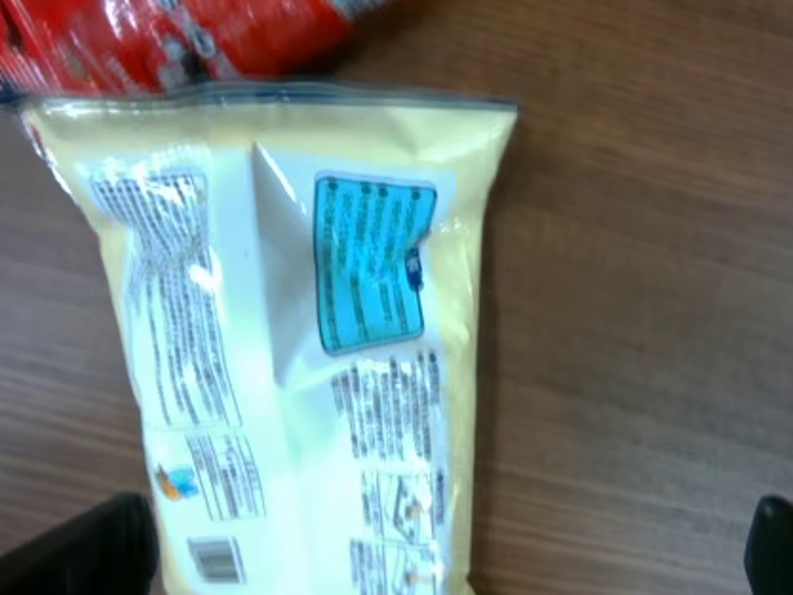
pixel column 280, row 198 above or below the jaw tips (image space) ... Above.
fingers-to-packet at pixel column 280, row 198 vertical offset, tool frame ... Up: 0.026 metres.
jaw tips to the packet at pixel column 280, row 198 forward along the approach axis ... 0.092 metres.
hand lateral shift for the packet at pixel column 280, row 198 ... Left: 0.047 metres.
